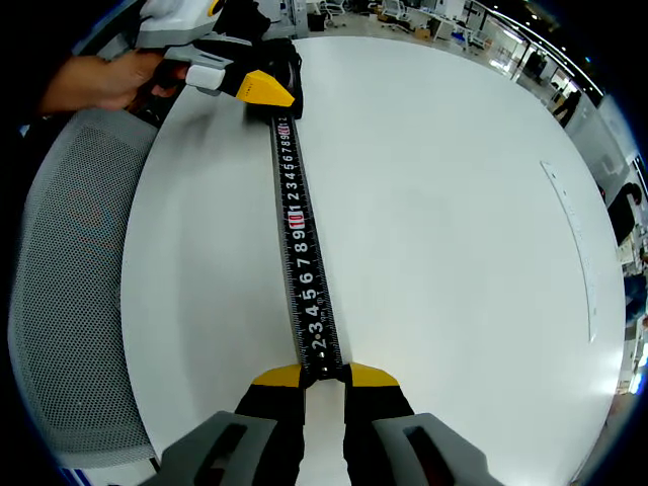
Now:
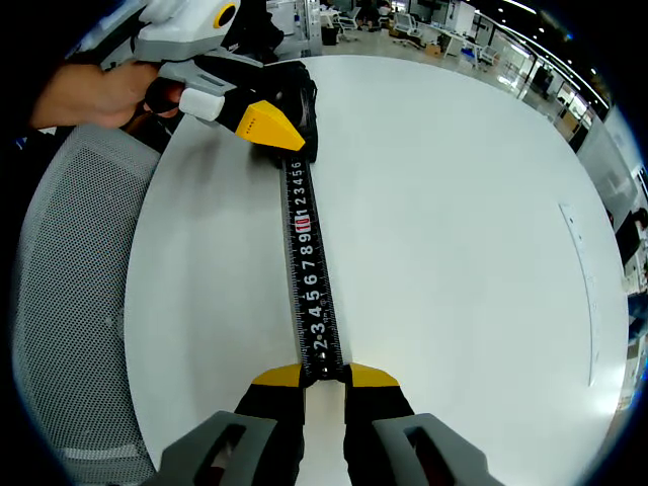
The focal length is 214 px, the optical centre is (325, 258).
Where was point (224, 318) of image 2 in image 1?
[216, 250]
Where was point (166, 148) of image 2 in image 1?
[164, 123]
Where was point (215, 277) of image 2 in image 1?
[209, 216]
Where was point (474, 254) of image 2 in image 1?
[451, 190]
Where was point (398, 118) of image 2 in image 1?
[377, 85]
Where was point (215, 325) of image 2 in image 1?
[207, 258]
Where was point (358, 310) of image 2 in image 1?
[341, 232]
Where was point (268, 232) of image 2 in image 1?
[259, 174]
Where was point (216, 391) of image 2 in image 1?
[205, 325]
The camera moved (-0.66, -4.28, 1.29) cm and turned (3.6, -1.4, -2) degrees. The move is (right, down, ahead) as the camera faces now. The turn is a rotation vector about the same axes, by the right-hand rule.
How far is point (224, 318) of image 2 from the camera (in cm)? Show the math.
Match in image 1: (216, 250)
Lens distortion: too large to triangulate
Depth by eye: about 13.7 cm
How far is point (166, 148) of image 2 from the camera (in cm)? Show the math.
Match in image 1: (164, 123)
Lens distortion: too large to triangulate
Depth by eye: about 21.3 cm
